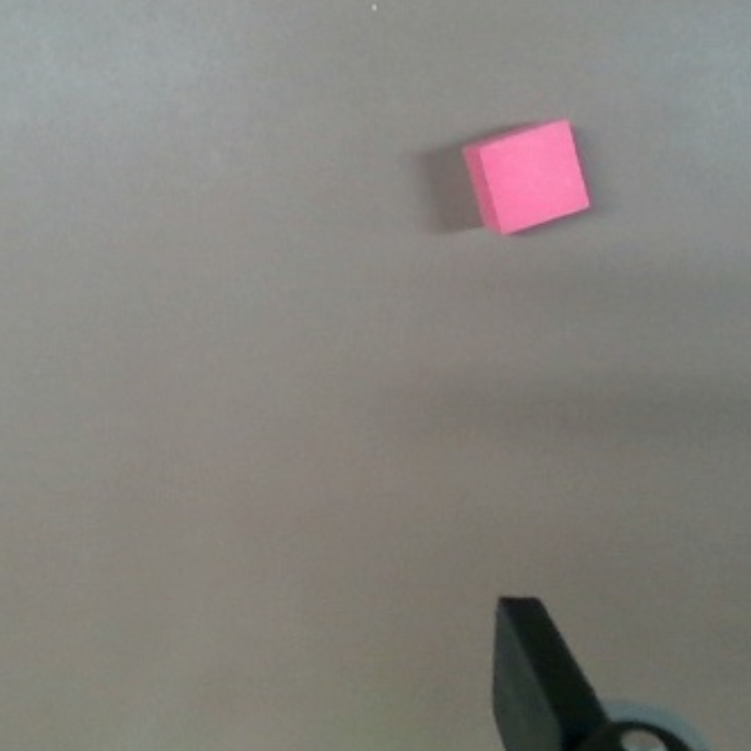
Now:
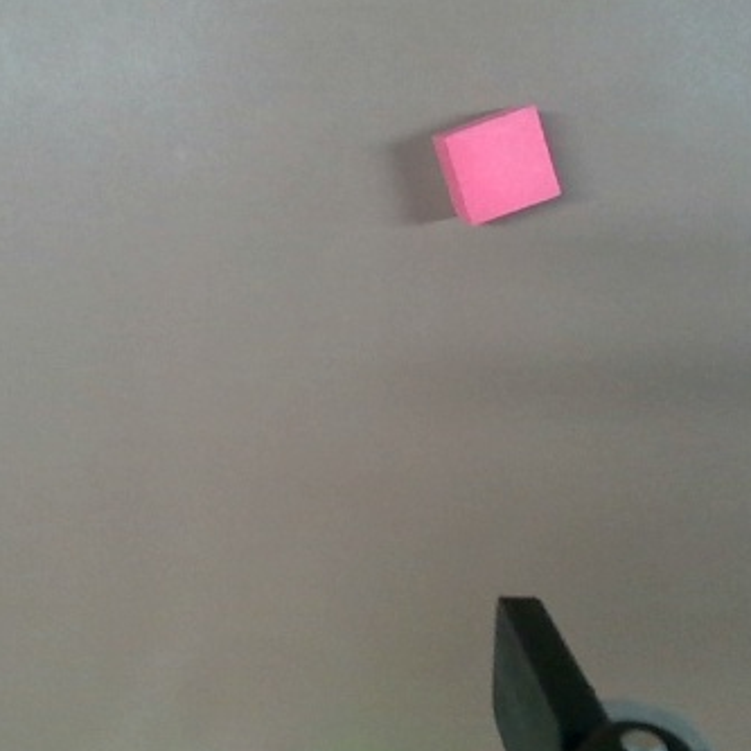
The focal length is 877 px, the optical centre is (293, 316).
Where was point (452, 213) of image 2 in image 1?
[479, 222]
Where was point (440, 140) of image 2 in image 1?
[472, 151]
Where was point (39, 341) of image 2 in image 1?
[67, 337]
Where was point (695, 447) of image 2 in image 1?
[710, 461]
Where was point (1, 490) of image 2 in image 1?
[22, 485]
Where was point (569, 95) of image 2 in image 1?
[597, 111]
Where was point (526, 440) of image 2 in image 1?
[545, 449]
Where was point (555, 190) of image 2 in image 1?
[584, 203]
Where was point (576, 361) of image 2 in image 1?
[596, 372]
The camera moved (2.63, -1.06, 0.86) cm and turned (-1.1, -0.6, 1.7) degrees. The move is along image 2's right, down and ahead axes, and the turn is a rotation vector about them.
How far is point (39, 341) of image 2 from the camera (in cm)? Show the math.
Match in image 1: (67, 337)
Lens distortion: small
Without the rotation = (67, 337) rotated by (1.1, 0.6, -1.7) degrees = (77, 327)
Shift in x = 77 - 39 = 38 px
Pixels from centre = 77 - 293 = -216 px
Depth = (focal length * move right - pixels from centre * move ahead) / shift = (877 * 2.63 - (-216) * 0.86) / 38 = (2306.51 - (-185.76)) / 38 = 2492.27 / 38 = 65.6 cm
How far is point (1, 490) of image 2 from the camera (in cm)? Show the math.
Match in image 1: (22, 485)
Lens distortion: small
Without the rotation = (22, 485) rotated by (1.1, 0.6, -1.7) degrees = (38, 475)
Shift in x = 38 - 1 = 37 px
Pixels from centre = 38 - 293 = -255 px
Depth = (focal length * move right - pixels from centre * move ahead) / shift = (877 * 2.63 - (-255) * 0.86) / 37 = (2306.51 - (-219.3)) / 37 = 2525.81 / 37 = 68.3 cm
